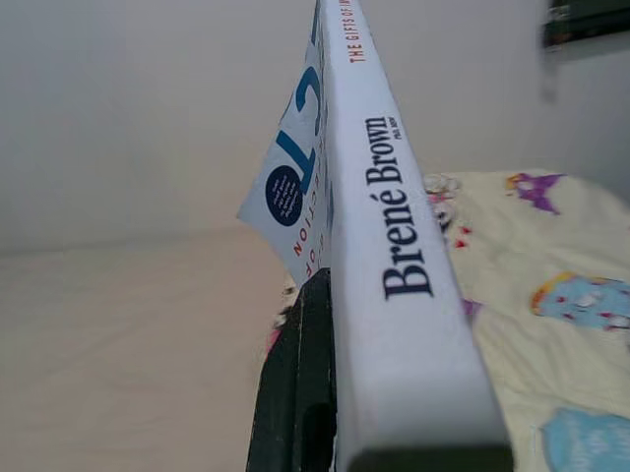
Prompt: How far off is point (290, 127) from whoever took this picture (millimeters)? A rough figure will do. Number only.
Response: 193

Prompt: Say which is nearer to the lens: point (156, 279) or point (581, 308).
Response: point (581, 308)

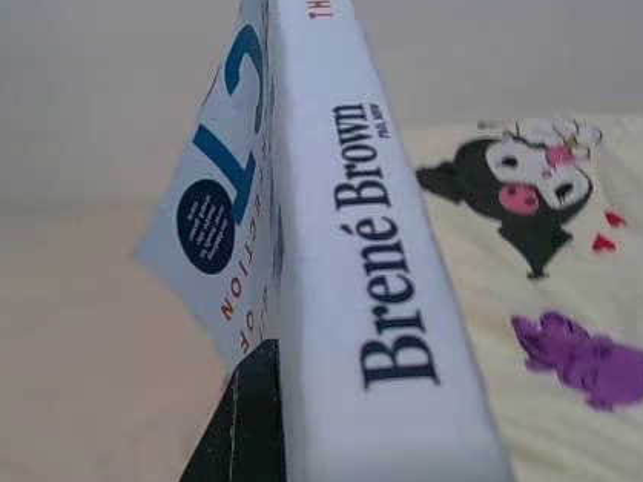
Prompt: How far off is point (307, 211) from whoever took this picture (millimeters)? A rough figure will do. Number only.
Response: 78

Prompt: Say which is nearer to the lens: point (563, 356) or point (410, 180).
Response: point (410, 180)

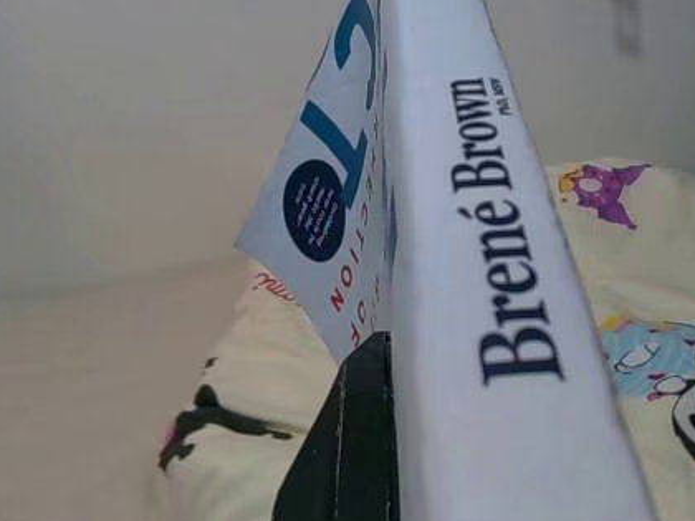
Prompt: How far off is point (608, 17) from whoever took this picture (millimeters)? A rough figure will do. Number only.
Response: 894

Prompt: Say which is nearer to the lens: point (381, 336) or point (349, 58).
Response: point (381, 336)

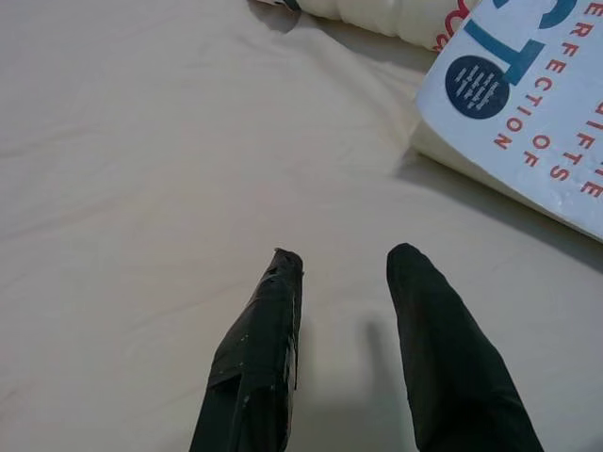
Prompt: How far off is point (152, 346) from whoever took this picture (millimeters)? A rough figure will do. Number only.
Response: 194

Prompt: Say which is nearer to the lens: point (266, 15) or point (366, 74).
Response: point (366, 74)

